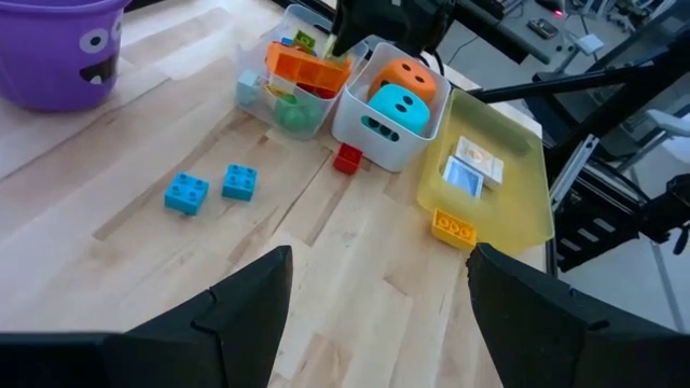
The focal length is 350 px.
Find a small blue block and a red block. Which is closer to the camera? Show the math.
Small blue block: pixel (188, 189), depth ≈ 35.1 cm
Red block: pixel (346, 163), depth ≈ 46.3 cm
Depths: 35.1 < 46.3
Closer to the camera: small blue block
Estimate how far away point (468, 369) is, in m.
0.375
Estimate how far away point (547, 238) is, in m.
0.455
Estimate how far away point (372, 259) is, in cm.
41.2
